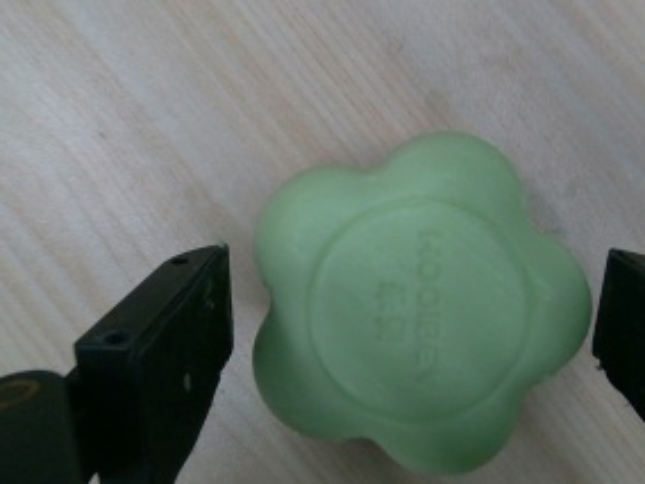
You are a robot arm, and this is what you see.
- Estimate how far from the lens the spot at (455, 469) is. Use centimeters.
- 8.8cm
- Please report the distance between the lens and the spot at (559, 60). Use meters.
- 0.114m
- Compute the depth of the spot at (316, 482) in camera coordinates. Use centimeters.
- 12.3cm
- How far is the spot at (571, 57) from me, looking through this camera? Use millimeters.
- 114mm
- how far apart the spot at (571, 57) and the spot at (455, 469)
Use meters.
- 0.097m
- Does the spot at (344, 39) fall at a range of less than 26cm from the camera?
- yes
